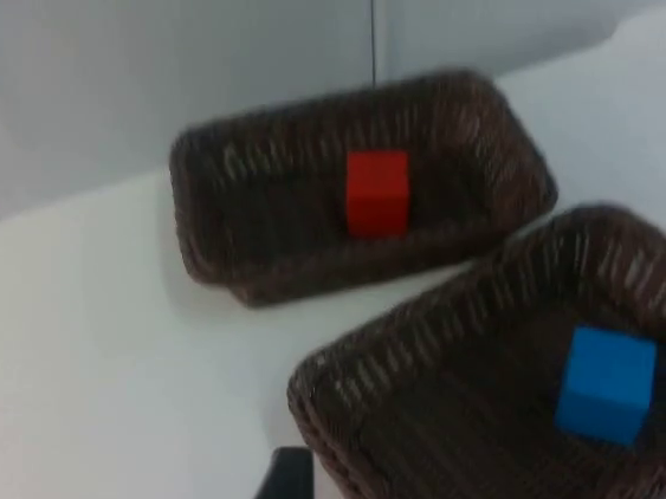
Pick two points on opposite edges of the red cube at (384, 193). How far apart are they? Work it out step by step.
Real size ≈ 4.8 cm
Edge pixels: (347, 193), (408, 193)
Size in the image = 408 - 347 = 61 px
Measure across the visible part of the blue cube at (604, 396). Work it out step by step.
Real size ≈ 7.1 cm
Edge pixels: (595, 438), (620, 333)
Size in the image = √((620 - 595)² + (438 - 333)²) = 108 px
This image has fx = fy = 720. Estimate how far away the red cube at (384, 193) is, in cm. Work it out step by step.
Distance = focal length × real size / size in the image = 720 × 4.8 / 61 = 56.7 cm
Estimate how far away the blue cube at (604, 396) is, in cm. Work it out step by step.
Distance = focal length × real size / size in the image = 720 × 7.1 / 108 = 47.3 cm
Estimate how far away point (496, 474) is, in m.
0.478
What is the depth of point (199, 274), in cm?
54.0
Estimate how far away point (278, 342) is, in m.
0.580
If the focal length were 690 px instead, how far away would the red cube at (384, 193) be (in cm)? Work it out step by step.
Distance = focal length × real size / size in the image = 690 × 4.8 / 61 = 54.3 cm
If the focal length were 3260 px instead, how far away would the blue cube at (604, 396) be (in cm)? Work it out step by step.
Distance = focal length × real size / size in the image = 3260 × 7.1 / 108 = 214.3 cm
